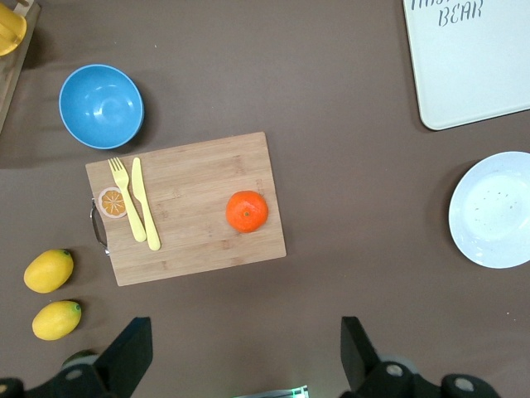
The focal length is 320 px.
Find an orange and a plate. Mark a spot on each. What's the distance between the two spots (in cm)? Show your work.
Orange: at (247, 209), depth: about 54.0 cm
Plate: at (490, 201), depth: about 62.1 cm
Offset in the image plane: about 47.0 cm
Depth offset = 62.1 - 54.0 = 8.1 cm
Straight-line distance = sqrt(offset in the image plane^2 + depth offset^2) = sqrt(47.0^2 + 8.1^2) = 47.7 cm
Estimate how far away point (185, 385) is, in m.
0.660
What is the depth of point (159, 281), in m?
0.623
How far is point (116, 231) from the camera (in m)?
0.594
